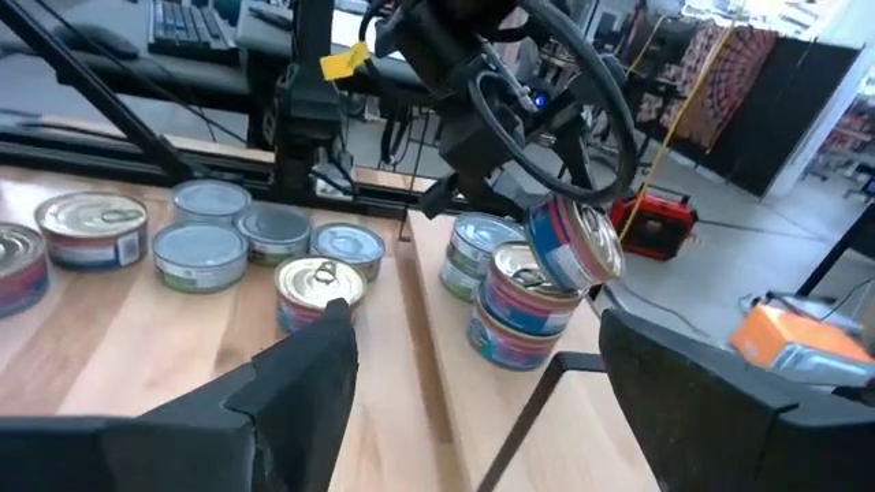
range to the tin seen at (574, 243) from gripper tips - 21.2 cm.
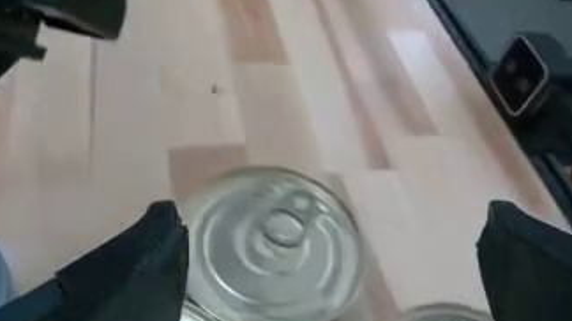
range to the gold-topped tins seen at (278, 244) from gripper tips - 15.0 cm.
